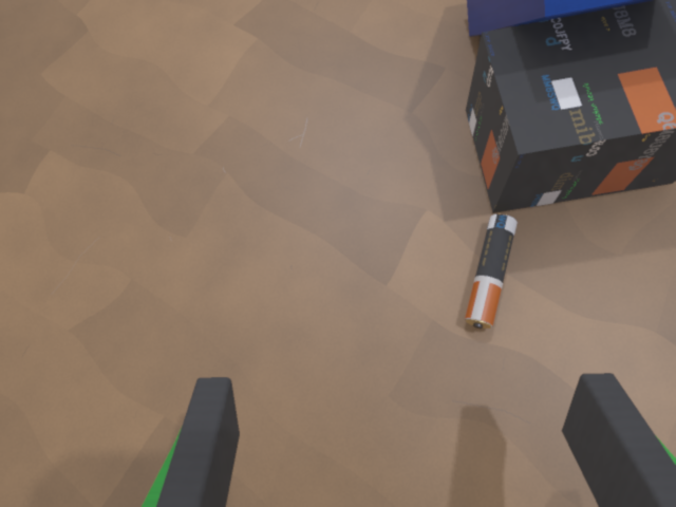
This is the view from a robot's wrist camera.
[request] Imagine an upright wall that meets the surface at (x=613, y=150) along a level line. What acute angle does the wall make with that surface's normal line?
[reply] 90°
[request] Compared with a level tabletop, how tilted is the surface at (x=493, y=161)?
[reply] 90°
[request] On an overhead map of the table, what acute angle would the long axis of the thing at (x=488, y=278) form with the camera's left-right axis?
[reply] 72°
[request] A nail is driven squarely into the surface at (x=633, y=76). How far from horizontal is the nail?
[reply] 90°
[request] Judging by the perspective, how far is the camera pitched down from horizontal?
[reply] 69°
